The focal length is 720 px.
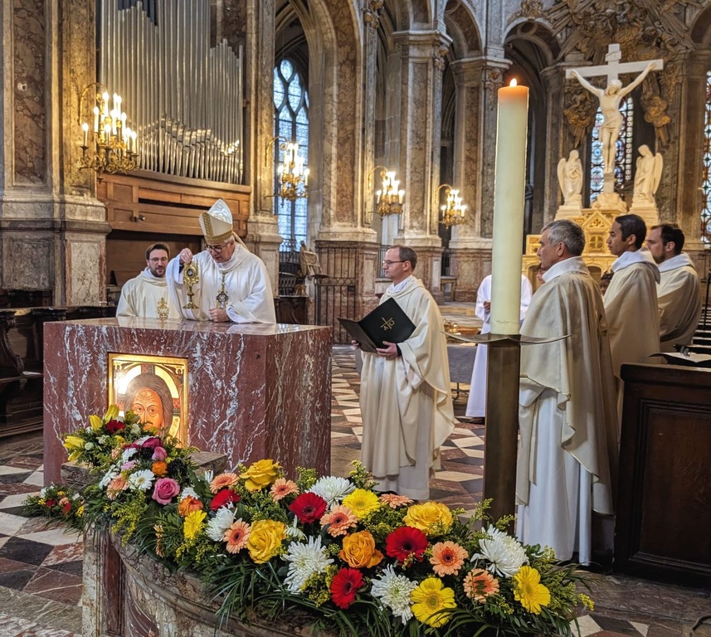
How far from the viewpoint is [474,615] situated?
4.75 ft

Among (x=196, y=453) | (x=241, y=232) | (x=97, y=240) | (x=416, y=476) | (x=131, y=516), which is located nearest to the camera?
(x=131, y=516)

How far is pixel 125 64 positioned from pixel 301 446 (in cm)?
643

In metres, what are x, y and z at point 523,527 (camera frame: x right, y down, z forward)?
(0.90, 1.11, 3.83)

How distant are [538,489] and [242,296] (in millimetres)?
2438

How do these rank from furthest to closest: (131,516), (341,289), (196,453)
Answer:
(341,289) → (196,453) → (131,516)

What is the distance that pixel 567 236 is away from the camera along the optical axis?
3670mm

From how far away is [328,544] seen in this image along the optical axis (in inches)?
65.2

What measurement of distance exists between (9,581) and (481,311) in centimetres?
530

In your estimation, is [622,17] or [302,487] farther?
[622,17]

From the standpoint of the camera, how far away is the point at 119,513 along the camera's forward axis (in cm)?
204

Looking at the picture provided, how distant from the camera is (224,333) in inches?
152

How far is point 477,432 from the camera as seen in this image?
282 inches

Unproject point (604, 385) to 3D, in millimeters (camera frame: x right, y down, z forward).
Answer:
(1331, 357, 3840)

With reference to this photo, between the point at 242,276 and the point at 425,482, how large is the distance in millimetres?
1904

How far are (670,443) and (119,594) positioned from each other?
2.64m

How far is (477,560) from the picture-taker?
5.18ft

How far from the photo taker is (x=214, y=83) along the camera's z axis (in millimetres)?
10508

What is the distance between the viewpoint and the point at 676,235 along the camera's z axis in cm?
528

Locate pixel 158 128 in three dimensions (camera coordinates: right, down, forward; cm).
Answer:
(-260, -251, 951)

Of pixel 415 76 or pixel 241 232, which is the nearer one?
pixel 241 232

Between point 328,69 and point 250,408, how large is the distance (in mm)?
11737
